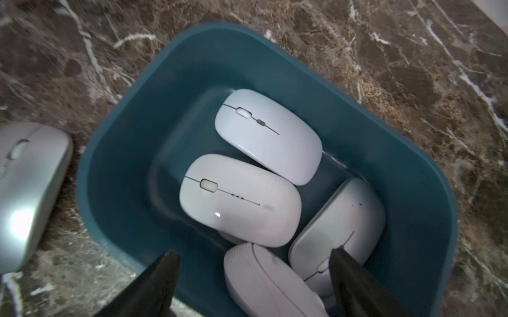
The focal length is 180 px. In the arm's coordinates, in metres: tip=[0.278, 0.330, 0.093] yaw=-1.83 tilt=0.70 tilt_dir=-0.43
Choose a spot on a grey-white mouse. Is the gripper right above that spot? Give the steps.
Grey-white mouse: pixel (341, 224)
Going straight down, the gripper lands at: (245, 243)
Gap right in the image ≈ 0.087 m
Gap up in the image ≈ 0.012 m
Image right, in the arm's axes = (cos(yaw), sin(yaw)) = (cos(-1.83), sin(-1.83)) = (-0.256, -0.967)
Image up, in the arm's axes = (-sin(yaw), cos(yaw)) = (0.967, -0.256)
Move = gap right × image right + gap up × image up = 0.087 × (-0.256, -0.967) + 0.012 × (0.967, -0.256) = (-0.011, -0.087) m
Goal = tip + move = (0.278, 0.330) + (-0.011, -0.087) = (0.267, 0.243) m
Distance to move = √((-0.011)² + (-0.087)²) = 0.088 m
Lined up (within 0.02 m)? 0.088 ≥ 0.02, so no
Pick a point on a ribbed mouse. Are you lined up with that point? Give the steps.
Ribbed mouse: pixel (263, 283)
Going straight down, the gripper lands at: (245, 243)
Gap right in the image ≈ 0.010 m
Gap up in the image ≈ -0.019 m
Image right, in the arm's axes = (cos(yaw), sin(yaw)) = (cos(-1.83), sin(-1.83)) = (-0.256, -0.967)
Image up, in the arm's axes = (-sin(yaw), cos(yaw)) = (0.967, -0.256)
Move = gap right × image right + gap up × image up = 0.010 × (-0.256, -0.967) + (-0.019) × (0.967, -0.256) = (-0.021, -0.005) m
Goal = tip + move = (0.278, 0.330) + (-0.021, -0.005) = (0.257, 0.325) m
Distance to move = √((-0.021)² + (-0.005)²) = 0.022 m
Lined up (within 0.02 m)? 0.022 ≥ 0.02, so no
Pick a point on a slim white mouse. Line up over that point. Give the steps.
Slim white mouse: pixel (267, 134)
Going straight down, the gripper lands at: (245, 243)
Gap right in the image ≈ 0.020 m
Gap up in the image ≈ 0.086 m
Image right, in the arm's axes = (cos(yaw), sin(yaw)) = (cos(-1.83), sin(-1.83)) = (-0.256, -0.967)
Image up, in the arm's axes = (-sin(yaw), cos(yaw)) = (0.967, -0.256)
Move = gap right × image right + gap up × image up = 0.020 × (-0.256, -0.967) + 0.086 × (0.967, -0.256) = (0.078, -0.041) m
Goal = tip + move = (0.278, 0.330) + (0.078, -0.041) = (0.356, 0.289) m
Distance to move = √(0.078² + (-0.041)²) = 0.088 m
Lined up before moving (within 0.02 m)? 0.088 ≥ 0.02, so no
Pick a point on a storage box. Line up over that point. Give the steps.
Storage box: pixel (131, 164)
Going straight down, the gripper lands at: (245, 243)
Gap right in the image ≈ -0.090 m
Gap up in the image ≈ 0.054 m
Image right, in the arm's axes = (cos(yaw), sin(yaw)) = (cos(-1.83), sin(-1.83)) = (-0.256, -0.967)
Image up, in the arm's axes = (-sin(yaw), cos(yaw)) = (0.967, -0.256)
Move = gap right × image right + gap up × image up = -0.090 × (-0.256, -0.967) + 0.054 × (0.967, -0.256) = (0.075, 0.073) m
Goal = tip + move = (0.278, 0.330) + (0.075, 0.073) = (0.353, 0.403) m
Distance to move = √(0.075² + 0.073²) = 0.105 m
Lined up before moving (within 0.02 m)? 0.105 ≥ 0.02, so no
